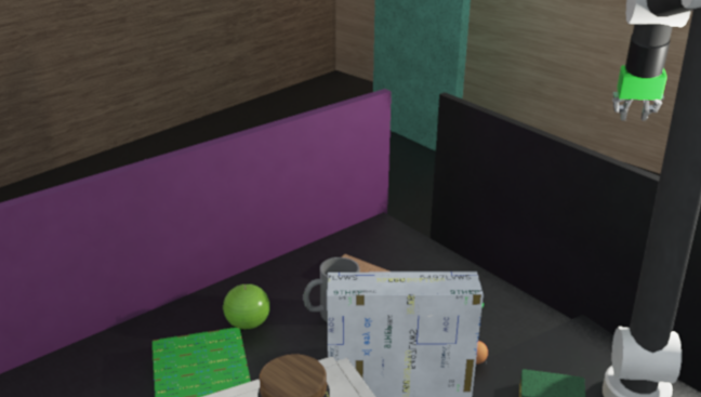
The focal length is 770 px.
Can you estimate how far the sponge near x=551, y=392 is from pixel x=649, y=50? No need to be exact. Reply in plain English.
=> approx 24 inches
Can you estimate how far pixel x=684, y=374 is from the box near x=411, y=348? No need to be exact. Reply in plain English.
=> approx 30 inches
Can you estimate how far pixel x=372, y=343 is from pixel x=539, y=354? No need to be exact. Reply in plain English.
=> approx 18 inches
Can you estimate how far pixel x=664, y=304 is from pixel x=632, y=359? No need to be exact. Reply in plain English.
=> approx 4 inches
